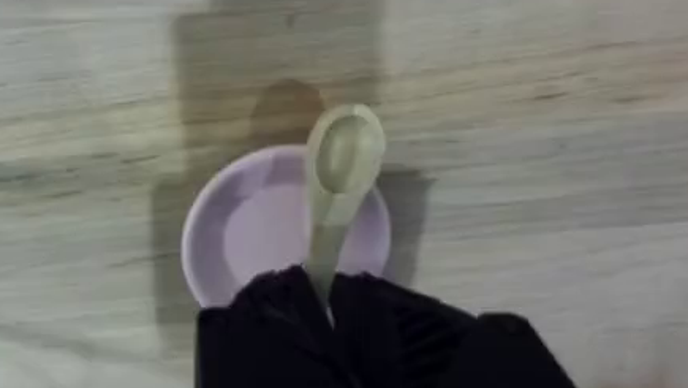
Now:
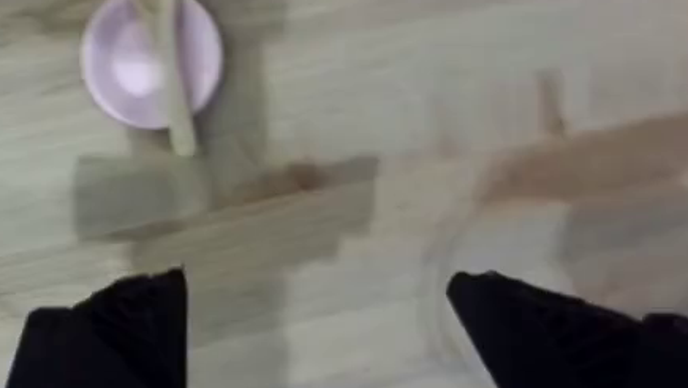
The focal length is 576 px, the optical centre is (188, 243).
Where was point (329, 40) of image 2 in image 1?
[546, 240]
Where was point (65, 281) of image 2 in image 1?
out of view
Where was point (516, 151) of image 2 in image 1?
out of view
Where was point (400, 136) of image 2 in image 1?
[602, 368]
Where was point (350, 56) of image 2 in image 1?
[568, 264]
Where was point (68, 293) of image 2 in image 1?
out of view
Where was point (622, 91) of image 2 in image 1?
out of view
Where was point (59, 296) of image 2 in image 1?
out of view
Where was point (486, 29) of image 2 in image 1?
out of view
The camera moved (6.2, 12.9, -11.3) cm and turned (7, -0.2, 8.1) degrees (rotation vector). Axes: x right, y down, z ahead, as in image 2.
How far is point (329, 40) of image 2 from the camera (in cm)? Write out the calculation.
In image 1: (546, 240)
Lens distortion: small
Corrected for the turn = (546, 240) rotated by (-7, 0.2, -8.1) degrees = (550, 260)
Parallax in x = 550 - 329 = 221 px
Pixels from centre = 550 - 188 = 362 px
Depth = (focal length * move right - pixels from centre * move ahead) / parallax = (576 * 6.2 - 362 * (-11.3)) / 221 = (3571.2 - (-4090.6)) / 221 = 7661.8 / 221 = 34.7 cm
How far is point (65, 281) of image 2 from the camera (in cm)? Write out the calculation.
In image 1: out of view, so can't triangulate
Depth: about 36.9 cm
